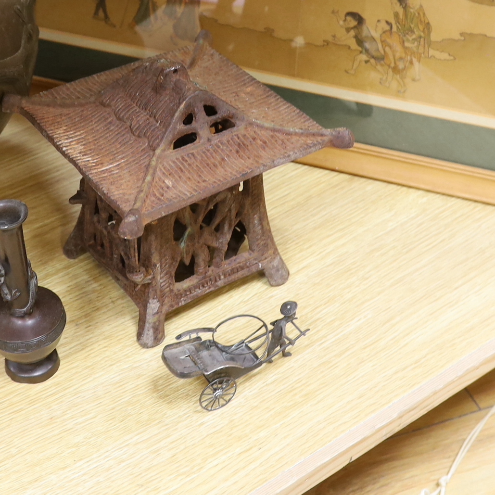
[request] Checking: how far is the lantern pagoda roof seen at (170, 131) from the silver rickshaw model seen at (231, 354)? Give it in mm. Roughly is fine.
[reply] About 159 mm.
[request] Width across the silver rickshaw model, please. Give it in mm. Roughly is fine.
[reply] roughly 50 mm
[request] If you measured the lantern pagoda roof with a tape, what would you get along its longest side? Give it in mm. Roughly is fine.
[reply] I'd say 236 mm.
